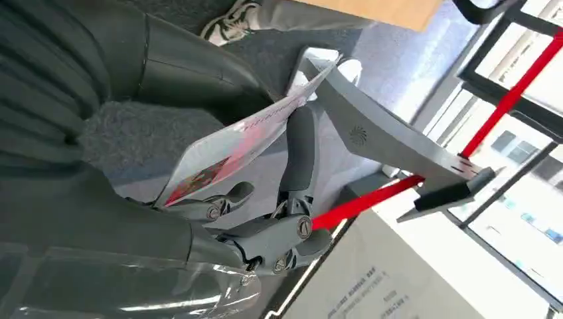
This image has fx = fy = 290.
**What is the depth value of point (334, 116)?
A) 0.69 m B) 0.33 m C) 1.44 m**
C)

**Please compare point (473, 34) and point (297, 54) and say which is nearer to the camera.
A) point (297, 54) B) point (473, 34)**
A)

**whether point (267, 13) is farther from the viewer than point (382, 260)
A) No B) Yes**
A)

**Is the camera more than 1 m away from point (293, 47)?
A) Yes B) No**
A)

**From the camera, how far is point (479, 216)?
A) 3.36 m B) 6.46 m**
A)

